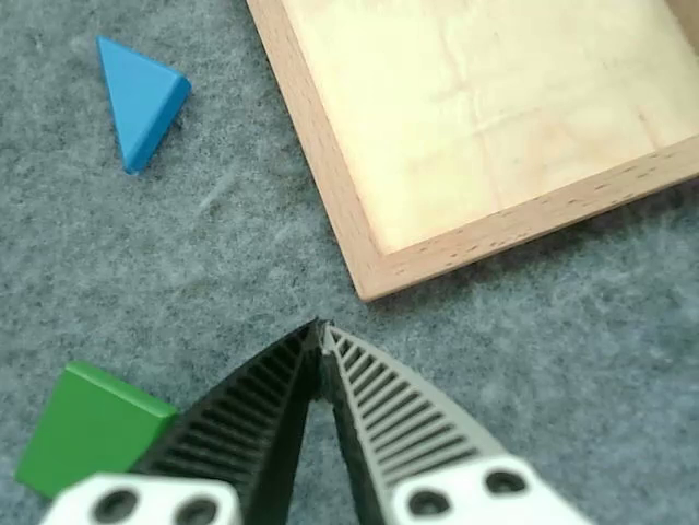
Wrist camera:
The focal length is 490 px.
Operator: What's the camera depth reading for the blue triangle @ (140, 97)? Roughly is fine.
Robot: Approximately 15 centimetres.
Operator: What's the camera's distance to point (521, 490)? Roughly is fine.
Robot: Approximately 7 centimetres.
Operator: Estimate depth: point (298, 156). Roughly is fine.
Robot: Approximately 15 centimetres.
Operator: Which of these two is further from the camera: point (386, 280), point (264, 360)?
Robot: Point (386, 280).
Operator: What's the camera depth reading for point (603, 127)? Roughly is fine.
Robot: Approximately 13 centimetres.
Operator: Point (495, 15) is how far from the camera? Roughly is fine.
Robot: Approximately 14 centimetres.
